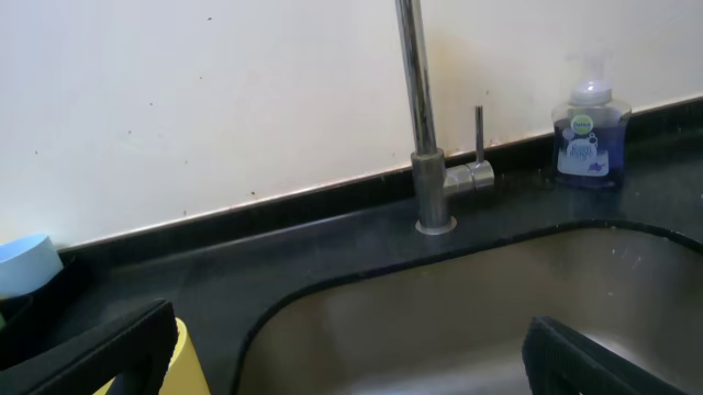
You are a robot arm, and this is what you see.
- Seen from the camera, in which direction would pushing the faucet at (423, 110) sideways never bring it nearer to the soap bottle at (590, 138): left or right?
= left
- With left and right reversed by mistake, which of the faucet at (423, 110) or the soap bottle at (590, 138) would be picked as 'the one on the left'?
= the soap bottle
